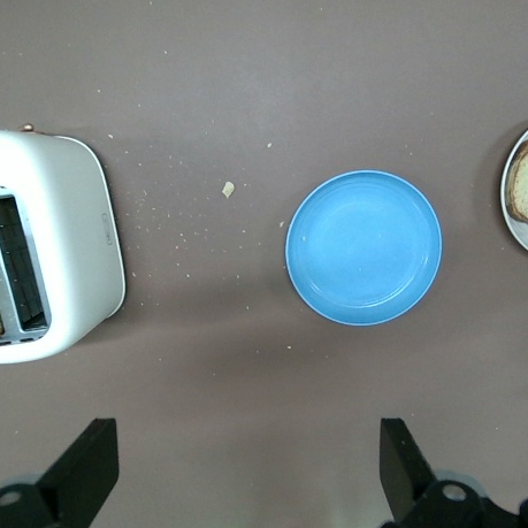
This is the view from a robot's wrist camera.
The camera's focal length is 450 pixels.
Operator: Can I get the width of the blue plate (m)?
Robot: Around 0.199 m
